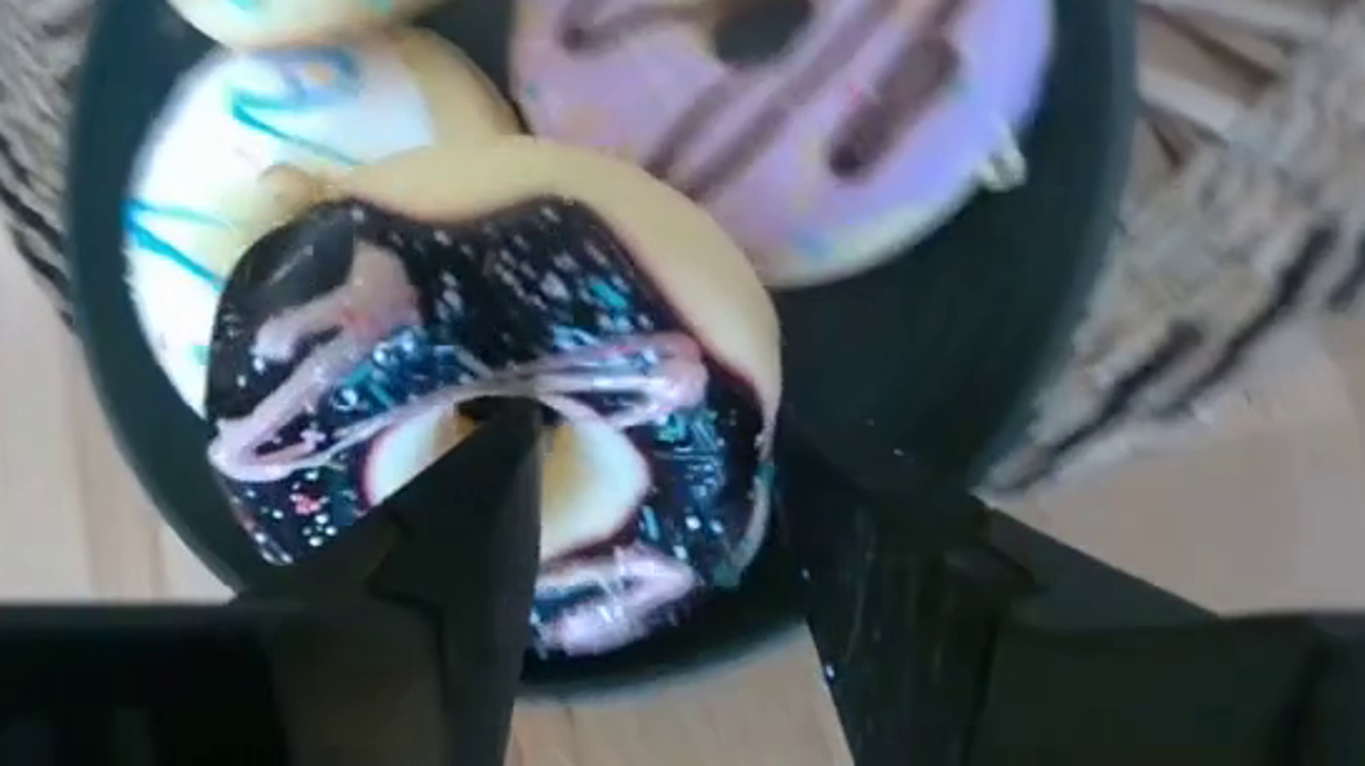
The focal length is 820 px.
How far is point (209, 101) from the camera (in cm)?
14.9
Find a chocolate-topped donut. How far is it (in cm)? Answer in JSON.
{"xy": [484, 279], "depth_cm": 9.9}
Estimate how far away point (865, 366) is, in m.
0.12
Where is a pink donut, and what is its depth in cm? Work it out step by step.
Location: (835, 136)
Opposite edges: (514, 75), (1043, 75)
Apparent size = 1043 - 514 = 529 px
Physical size: about 7.8 cm
Distance from the camera = focal length * physical size / apparent size = 820 * 7.8 / 529 = 12.1 cm
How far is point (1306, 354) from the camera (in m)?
0.13
